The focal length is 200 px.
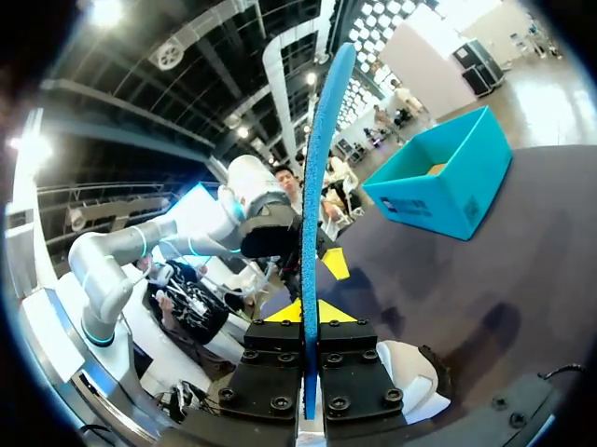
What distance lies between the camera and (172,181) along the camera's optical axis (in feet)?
16.57

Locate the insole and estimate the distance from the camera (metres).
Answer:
[317,186], 0.074 metres

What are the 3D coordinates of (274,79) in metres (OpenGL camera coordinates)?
(-1.099, 4.444, -4.520)

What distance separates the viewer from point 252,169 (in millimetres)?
402

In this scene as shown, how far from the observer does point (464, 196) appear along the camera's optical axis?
0.26m

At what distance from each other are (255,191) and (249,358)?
324mm

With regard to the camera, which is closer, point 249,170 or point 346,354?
point 346,354

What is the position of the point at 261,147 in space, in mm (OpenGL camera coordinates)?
(-1994, 3251, -7182)

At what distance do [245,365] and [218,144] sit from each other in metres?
7.35

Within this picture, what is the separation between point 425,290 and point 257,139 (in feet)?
26.08

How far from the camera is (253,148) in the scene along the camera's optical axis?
704.7 centimetres

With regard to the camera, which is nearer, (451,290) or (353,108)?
(451,290)

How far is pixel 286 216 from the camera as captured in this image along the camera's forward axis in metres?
0.32

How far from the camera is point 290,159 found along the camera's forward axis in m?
7.36

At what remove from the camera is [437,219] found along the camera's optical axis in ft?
1.09

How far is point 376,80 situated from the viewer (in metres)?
4.88

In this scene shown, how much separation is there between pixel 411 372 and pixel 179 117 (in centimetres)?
598.5

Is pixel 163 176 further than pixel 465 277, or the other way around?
pixel 163 176
